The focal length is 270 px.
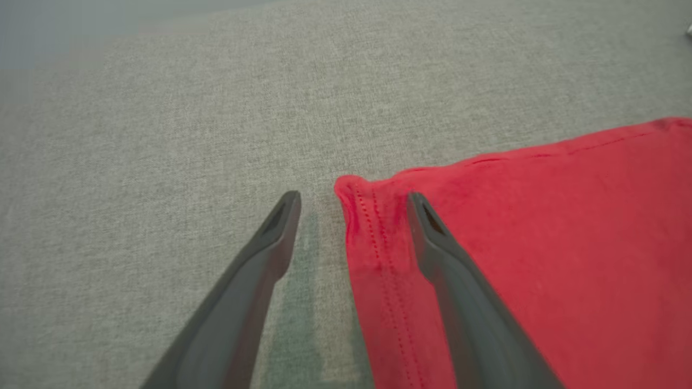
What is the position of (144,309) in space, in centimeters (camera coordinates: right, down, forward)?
(-8.9, 5.5, 11.3)

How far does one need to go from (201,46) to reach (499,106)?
7.80 inches

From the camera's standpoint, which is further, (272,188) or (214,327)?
(272,188)

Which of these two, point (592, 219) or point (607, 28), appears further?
point (607, 28)

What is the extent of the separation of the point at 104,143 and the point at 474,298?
0.201m

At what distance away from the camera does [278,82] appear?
0.526 ft

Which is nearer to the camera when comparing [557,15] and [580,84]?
[580,84]

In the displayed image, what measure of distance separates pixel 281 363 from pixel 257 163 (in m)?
0.092

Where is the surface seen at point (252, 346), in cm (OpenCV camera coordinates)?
(-2.4, 4.1, 6.6)

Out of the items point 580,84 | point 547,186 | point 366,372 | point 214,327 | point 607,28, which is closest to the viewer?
point 214,327

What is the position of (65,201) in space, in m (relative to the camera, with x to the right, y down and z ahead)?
(-0.154, 0.009, 0.137)

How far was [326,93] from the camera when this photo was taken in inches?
6.09

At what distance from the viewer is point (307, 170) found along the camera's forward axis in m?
0.135

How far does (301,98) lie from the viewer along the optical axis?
0.154 meters

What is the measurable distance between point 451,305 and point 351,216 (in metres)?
0.063

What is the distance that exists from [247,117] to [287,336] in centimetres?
11.5

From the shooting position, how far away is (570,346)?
100 mm

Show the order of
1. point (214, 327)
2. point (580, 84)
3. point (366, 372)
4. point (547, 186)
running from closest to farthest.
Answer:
point (214, 327) < point (366, 372) < point (547, 186) < point (580, 84)

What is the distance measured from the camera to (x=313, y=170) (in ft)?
0.441

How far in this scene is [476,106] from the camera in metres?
0.146

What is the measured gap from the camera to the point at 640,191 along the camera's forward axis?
124 mm

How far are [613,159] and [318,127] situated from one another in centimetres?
15.5

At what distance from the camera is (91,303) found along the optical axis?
115mm
